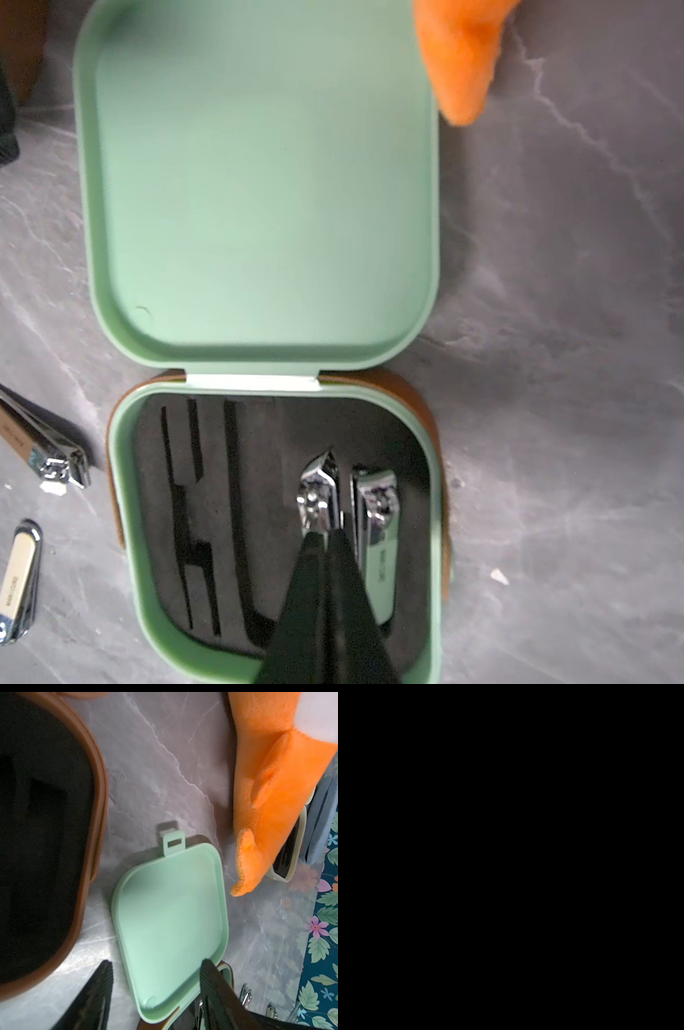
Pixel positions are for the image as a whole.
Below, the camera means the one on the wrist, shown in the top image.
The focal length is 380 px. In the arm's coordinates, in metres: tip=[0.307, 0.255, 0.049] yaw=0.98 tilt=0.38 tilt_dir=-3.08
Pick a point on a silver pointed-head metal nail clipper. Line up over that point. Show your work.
Silver pointed-head metal nail clipper: at (317, 497)
Going straight down, the gripper lands at: (327, 497)
Gap right in the image: about -0.003 m
Gap up in the image: about -0.001 m
Image right, in the arm's axes = (cos(yaw), sin(yaw)) = (cos(0.98), sin(0.98)) = (0.557, 0.830)
Image up, in the arm's axes = (-sin(yaw), cos(yaw)) = (-0.830, 0.557)
Move = gap right * image right + gap up * image up = -0.003 * (0.557, 0.830) + (-0.001) * (-0.830, 0.557) = (-0.001, -0.003) m
New position = tip + move = (0.307, 0.255) + (-0.001, -0.003) = (0.306, 0.252) m
Distance to move = sqrt((-0.001)^2 + (-0.003)^2) = 0.003 m
Already lined up (within 0.02 m)? 0.003 < 0.02, so yes
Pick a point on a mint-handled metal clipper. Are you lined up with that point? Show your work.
Mint-handled metal clipper: at (379, 533)
Going straight down, the gripper lands at: (327, 497)
Gap right in the image: about 0.016 m
Gap up in the image: about -0.010 m
Image right, in the arm's axes = (cos(yaw), sin(yaw)) = (cos(0.98), sin(0.98)) = (0.557, 0.830)
Image up, in the arm's axes = (-sin(yaw), cos(yaw)) = (-0.830, 0.557)
Move = gap right * image right + gap up * image up = 0.016 * (0.557, 0.830) + (-0.010) * (-0.830, 0.557) = (0.017, 0.008) m
New position = tip + move = (0.307, 0.255) + (0.017, 0.008) = (0.324, 0.263) m
Distance to move = sqrt(0.017^2 + 0.008^2) = 0.019 m
Lined up (within 0.02 m)? 0.019 < 0.02, so yes
